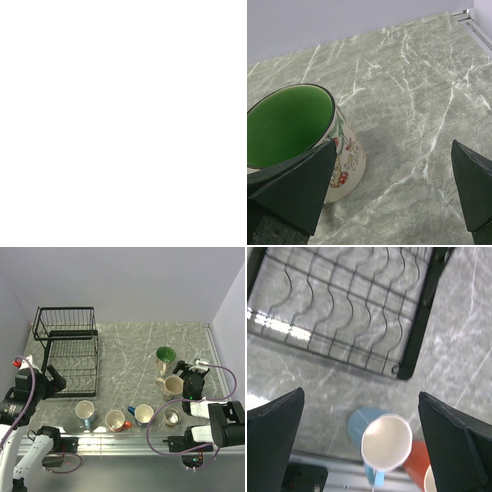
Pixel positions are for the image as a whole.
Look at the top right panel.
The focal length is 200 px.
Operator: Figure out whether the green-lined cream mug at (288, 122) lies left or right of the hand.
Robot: Left.
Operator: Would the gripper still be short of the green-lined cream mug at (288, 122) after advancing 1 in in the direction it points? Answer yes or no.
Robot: Yes.
